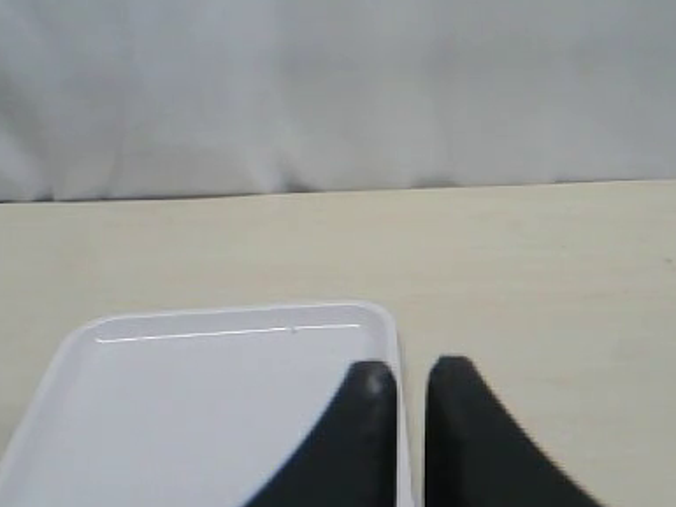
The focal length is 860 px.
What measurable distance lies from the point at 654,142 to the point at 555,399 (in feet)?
1.014

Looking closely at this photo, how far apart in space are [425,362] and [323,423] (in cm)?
41.3

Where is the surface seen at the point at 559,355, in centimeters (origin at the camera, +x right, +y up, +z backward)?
(12.9, -5.9, -50.0)

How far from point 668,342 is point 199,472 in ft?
0.909

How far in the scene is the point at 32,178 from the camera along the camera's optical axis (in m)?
0.725

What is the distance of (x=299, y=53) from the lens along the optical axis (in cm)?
65.5

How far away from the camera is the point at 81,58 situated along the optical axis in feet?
2.182

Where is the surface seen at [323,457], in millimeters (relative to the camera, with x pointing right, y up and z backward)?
(-1, -21, -88)

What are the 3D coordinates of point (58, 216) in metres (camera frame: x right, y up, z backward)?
(-0.225, 0.030, -0.713)

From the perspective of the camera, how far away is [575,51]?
0.645 metres

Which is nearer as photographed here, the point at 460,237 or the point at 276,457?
the point at 276,457

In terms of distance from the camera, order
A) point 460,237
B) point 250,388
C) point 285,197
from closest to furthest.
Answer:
1. point 250,388
2. point 460,237
3. point 285,197

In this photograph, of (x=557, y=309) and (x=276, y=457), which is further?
(x=557, y=309)

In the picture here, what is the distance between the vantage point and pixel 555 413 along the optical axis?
1.493 feet

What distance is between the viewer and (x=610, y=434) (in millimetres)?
439

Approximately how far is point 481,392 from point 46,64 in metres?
0.633

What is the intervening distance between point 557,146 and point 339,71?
0.187 meters

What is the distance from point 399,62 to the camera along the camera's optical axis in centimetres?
65.6

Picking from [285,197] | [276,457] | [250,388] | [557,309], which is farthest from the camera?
[285,197]

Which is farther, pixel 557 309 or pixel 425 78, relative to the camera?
pixel 425 78

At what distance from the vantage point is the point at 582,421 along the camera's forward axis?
0.448 metres

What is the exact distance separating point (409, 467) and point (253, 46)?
1.200 ft

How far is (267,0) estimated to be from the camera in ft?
2.080
